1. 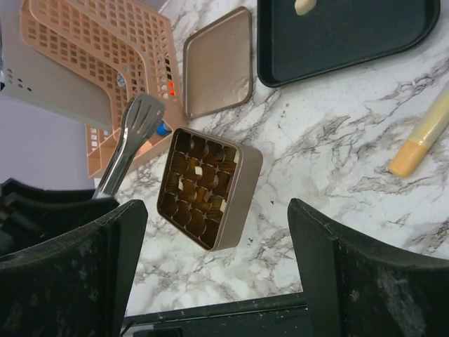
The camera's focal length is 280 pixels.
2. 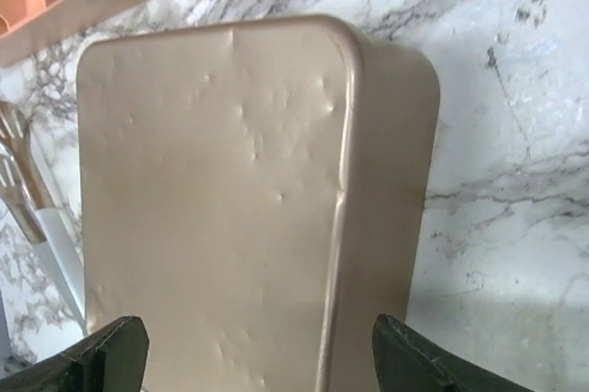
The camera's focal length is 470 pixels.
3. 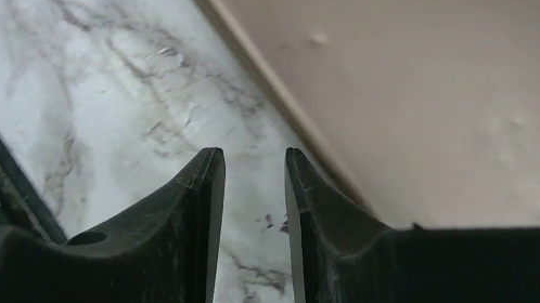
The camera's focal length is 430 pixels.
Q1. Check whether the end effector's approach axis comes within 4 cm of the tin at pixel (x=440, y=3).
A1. No

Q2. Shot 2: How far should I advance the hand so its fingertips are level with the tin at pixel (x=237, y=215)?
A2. Something like 5.8 cm.

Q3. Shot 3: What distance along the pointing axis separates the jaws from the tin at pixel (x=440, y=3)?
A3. 2.7 cm ahead.

